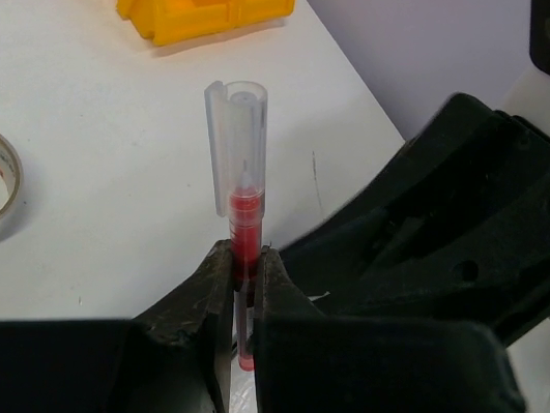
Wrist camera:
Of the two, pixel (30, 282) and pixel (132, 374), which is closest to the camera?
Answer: Pixel (132, 374).
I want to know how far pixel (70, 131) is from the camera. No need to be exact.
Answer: About 34 centimeters.
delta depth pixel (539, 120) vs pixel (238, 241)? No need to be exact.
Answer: About 3 centimeters.
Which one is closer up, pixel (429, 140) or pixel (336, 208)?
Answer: Pixel (429, 140).
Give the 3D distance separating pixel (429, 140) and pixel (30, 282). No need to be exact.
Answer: About 28 centimeters.
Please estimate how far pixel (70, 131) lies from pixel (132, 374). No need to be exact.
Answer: About 36 centimeters.
